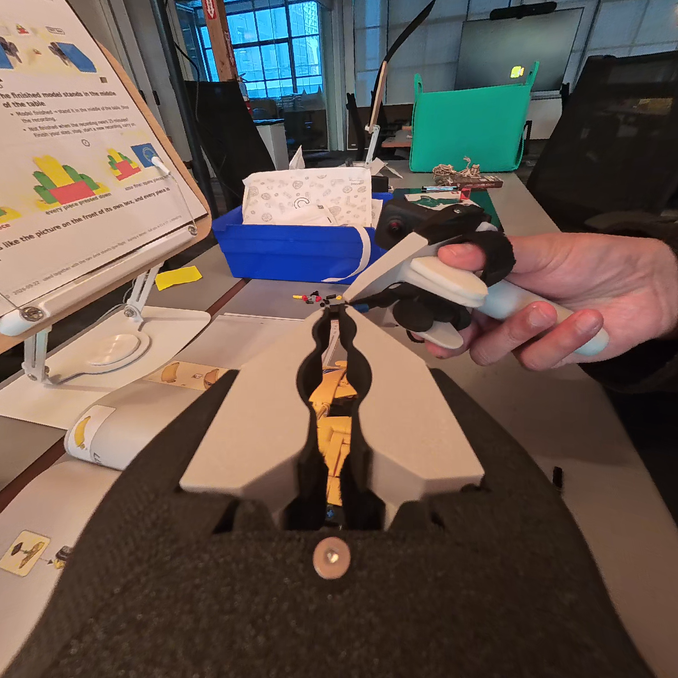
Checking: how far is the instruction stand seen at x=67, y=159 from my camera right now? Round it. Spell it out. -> Thirty centimetres.
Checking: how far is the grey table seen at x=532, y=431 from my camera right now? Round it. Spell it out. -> Twenty-nine centimetres.
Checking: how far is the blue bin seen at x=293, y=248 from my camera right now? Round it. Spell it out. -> Fifty-one centimetres.
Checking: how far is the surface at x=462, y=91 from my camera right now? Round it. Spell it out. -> One hundred ten centimetres.
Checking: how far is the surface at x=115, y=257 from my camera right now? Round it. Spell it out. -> Thirty-one centimetres.
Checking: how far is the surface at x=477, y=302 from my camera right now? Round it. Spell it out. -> Sixteen centimetres.
